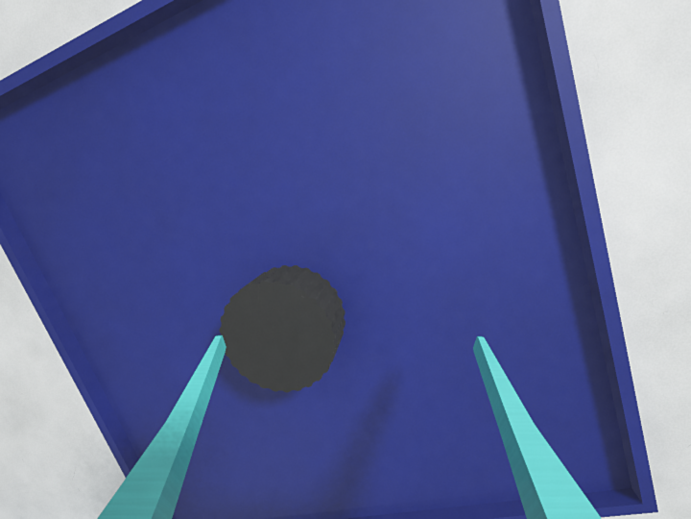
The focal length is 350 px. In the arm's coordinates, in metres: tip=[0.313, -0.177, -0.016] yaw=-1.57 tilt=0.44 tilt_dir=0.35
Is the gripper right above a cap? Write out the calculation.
Cap: at (283, 328)
Spot straight below the gripper: (364, 296)
Gap right in the image ≈ -0.035 m
Gap up in the image ≈ -0.007 m
Image right, in the arm's axes = (cos(yaw), sin(yaw)) = (cos(-1.57), sin(-1.57)) = (0.001, -1.000)
Image up, in the arm's axes = (-sin(yaw), cos(yaw)) = (1.000, 0.001)
Move = gap right × image right + gap up × image up = -0.035 × (0.001, -1.000) + (-0.007) × (1.000, 0.001) = (-0.007, 0.035) m
Goal = tip + move = (0.313, -0.177) + (-0.007, 0.035) = (0.306, -0.142) m
Distance to move = √((-0.007)² + 0.035²) = 0.036 m
Lined up (within 0.02 m)? 0.036 ≥ 0.02, so no
